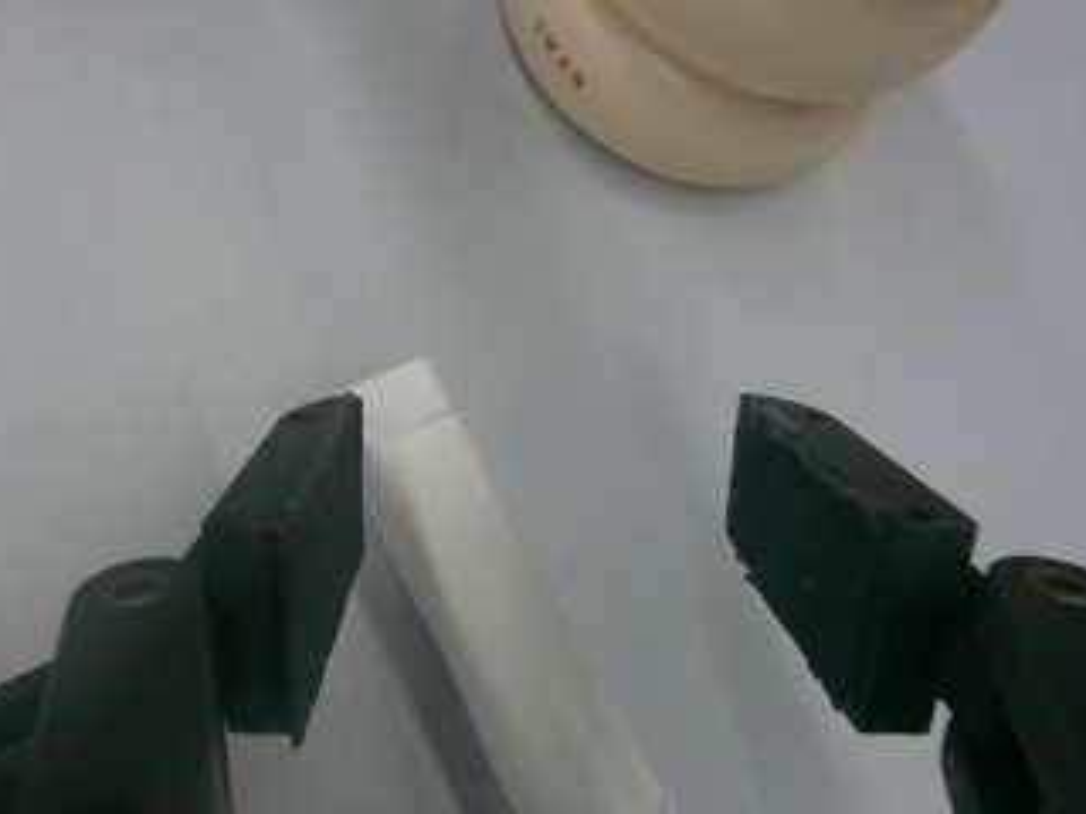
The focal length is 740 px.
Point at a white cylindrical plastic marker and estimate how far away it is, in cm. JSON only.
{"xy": [568, 761], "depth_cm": 11.7}
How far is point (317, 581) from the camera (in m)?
0.08
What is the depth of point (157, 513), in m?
0.13
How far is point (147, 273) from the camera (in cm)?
14.5
